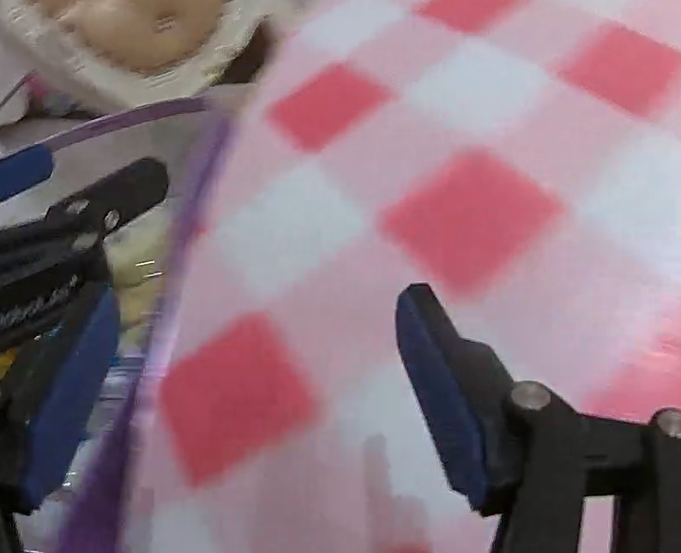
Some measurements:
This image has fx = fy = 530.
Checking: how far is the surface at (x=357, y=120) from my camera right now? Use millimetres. 240 millimetres
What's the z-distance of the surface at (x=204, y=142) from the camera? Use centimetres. 29.0 centimetres
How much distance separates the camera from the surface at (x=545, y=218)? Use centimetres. 18.0 centimetres
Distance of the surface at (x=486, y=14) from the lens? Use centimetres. 25.6 centimetres
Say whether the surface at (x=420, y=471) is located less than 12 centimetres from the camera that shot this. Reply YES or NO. NO
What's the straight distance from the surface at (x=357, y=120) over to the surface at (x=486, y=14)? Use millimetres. 101 millimetres
